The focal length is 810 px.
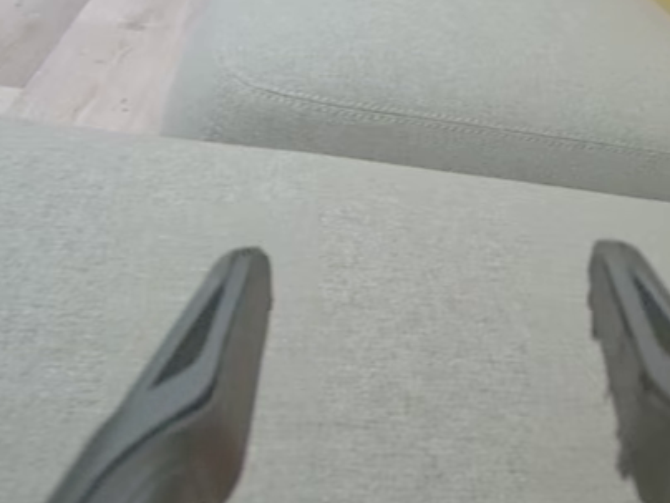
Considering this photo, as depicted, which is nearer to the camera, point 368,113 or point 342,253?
point 342,253

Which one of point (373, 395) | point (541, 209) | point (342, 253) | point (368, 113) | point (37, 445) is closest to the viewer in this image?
point (37, 445)

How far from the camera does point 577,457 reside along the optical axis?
0.265m

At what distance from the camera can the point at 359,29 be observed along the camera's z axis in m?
0.653

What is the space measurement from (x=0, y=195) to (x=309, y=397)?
17.3 centimetres

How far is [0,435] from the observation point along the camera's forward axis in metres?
0.247

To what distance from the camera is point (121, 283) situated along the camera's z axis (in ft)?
1.022

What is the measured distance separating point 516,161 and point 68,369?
0.416 m

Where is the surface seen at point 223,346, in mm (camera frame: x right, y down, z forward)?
(-11, 10, 88)

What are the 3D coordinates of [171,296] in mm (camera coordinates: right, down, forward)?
(-59, 16, 309)

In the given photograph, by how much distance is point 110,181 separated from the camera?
1.254 ft

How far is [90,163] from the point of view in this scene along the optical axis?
397 millimetres

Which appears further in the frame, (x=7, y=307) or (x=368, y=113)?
(x=368, y=113)

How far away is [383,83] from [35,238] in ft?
1.113

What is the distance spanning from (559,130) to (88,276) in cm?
41.5

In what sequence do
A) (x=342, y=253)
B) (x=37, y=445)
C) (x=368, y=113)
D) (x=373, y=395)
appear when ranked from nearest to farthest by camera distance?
(x=37, y=445) < (x=373, y=395) < (x=342, y=253) < (x=368, y=113)

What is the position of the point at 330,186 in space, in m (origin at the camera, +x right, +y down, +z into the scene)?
(-0.001, -0.033, 0.407)

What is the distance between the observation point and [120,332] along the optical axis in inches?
11.36

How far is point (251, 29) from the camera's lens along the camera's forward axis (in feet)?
2.156

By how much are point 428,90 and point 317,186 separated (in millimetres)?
239

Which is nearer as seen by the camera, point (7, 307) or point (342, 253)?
point (7, 307)

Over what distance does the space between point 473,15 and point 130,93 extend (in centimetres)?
70.9

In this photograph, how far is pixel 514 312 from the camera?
327mm
